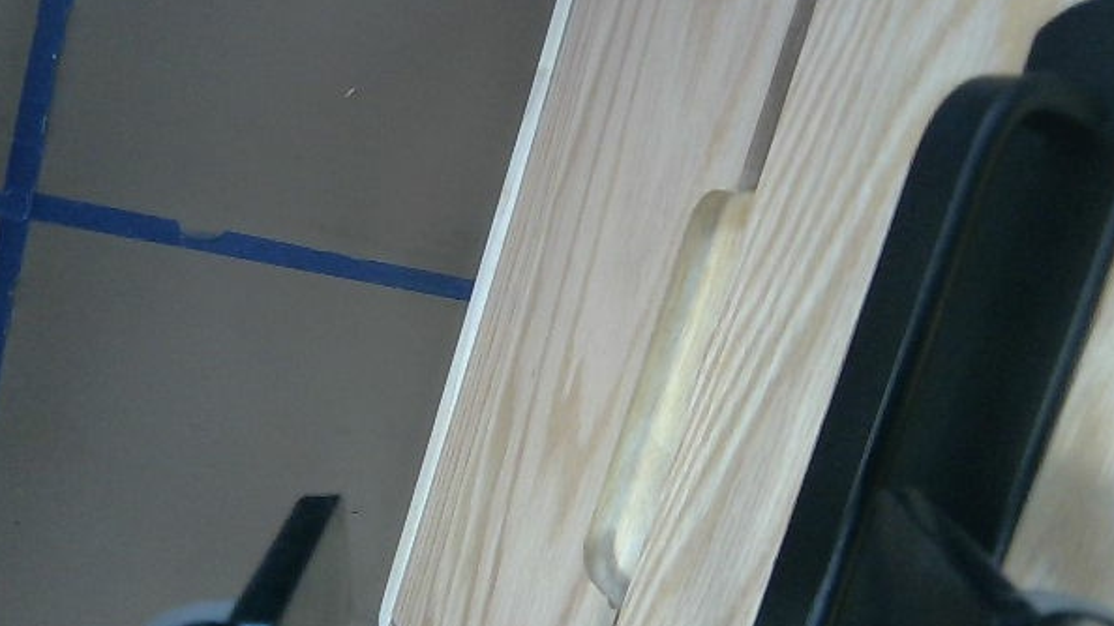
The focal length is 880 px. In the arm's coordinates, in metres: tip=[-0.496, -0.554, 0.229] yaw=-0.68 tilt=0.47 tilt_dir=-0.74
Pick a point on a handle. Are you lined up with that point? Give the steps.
Handle: pixel (981, 330)
Going straight down, the gripper lands at: (328, 286)
Error right in the image ≈ 0.060 m
Error up in the image ≈ 0.034 m (measured in the arm's xy plane; from this camera angle, the point appears below the landing spot)
Image right, in the arm's axes = (cos(yaw), sin(yaw)) = (cos(-0.68), sin(-0.68)) = (0.778, -0.629)
Image up, in the arm's axes = (-sin(yaw), cos(yaw)) = (0.629, 0.778)
Move = error right * image right + error up * image up = 0.060 * (0.778, -0.629) + 0.034 * (0.629, 0.778) = (0.068, -0.011) m
New position = tip + move = (-0.496, -0.554) + (0.068, -0.011) = (-0.428, -0.565) m
Distance to move = sqrt(0.068^2 + (-0.011)^2) = 0.069 m
Lined up (within 0.02 m)? 0.069 >= 0.02, so no
